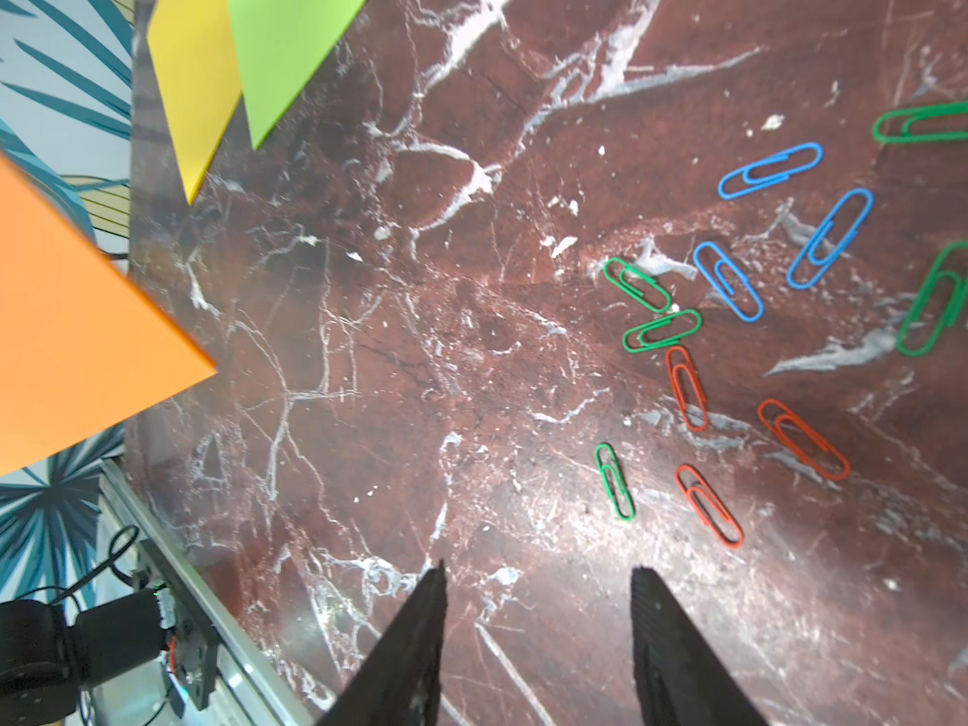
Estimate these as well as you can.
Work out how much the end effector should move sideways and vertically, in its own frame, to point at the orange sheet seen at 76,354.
17.5 cm left; 2.0 cm up.
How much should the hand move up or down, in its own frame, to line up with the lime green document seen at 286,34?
14.9 cm up.
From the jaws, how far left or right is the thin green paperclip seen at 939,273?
10.4 cm right.
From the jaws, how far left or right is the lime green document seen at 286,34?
17.6 cm left.
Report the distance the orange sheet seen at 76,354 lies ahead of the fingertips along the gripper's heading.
7.4 cm.
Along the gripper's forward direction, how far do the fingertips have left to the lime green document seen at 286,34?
28.1 cm.
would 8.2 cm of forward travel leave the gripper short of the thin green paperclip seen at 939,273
No.
